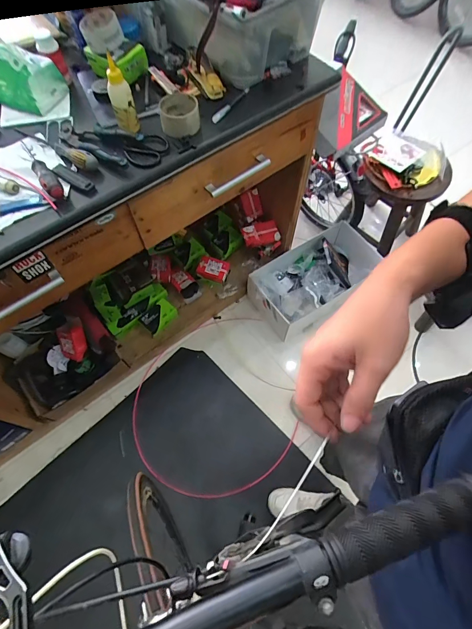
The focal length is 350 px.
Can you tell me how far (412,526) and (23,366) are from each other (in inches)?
51.94

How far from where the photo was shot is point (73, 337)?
1.187 m

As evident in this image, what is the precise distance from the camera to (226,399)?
137.1 cm

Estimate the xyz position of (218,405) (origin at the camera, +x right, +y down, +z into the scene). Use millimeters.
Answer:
(-70, 356, 1375)

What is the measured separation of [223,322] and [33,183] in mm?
942

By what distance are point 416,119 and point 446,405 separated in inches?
88.52

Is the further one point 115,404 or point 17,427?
point 115,404

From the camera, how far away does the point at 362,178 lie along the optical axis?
1315 mm

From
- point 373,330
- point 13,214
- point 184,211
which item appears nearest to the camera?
point 373,330

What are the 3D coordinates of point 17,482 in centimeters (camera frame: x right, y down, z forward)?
(-80.1, 61.9, 129.7)

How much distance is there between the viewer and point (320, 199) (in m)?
1.548

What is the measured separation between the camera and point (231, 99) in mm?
823

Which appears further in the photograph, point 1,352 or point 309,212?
point 309,212

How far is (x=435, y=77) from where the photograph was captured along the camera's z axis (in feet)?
5.961

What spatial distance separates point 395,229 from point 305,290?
27.50 inches

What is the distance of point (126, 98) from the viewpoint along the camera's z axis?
2.235 ft

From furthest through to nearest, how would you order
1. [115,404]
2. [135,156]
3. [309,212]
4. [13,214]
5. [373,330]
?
[309,212] → [115,404] → [135,156] → [13,214] → [373,330]

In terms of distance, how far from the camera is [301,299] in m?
1.401

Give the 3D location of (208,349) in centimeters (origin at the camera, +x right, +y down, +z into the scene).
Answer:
(-11.1, 14.3, 144.5)

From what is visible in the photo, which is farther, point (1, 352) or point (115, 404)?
point (115, 404)

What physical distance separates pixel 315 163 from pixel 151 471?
1353 mm

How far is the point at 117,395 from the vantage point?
4.491 ft

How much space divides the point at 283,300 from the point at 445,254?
3.637ft
